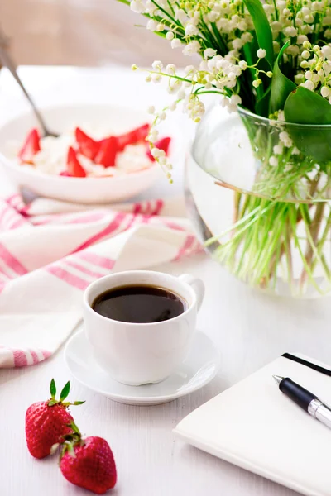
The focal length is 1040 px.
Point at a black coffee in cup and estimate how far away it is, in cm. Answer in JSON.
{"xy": [139, 304], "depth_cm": 88.6}
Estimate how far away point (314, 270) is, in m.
0.990
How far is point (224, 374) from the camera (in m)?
0.915
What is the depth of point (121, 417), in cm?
85.4
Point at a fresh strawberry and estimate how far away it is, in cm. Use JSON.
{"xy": [48, 422], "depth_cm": 79.9}
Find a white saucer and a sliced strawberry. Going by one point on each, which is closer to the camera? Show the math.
White saucer: at (144, 393), depth: about 86.7 cm
Sliced strawberry: at (30, 147), depth: about 126.7 cm
Depths: 86.7 < 126.7
Closer: white saucer
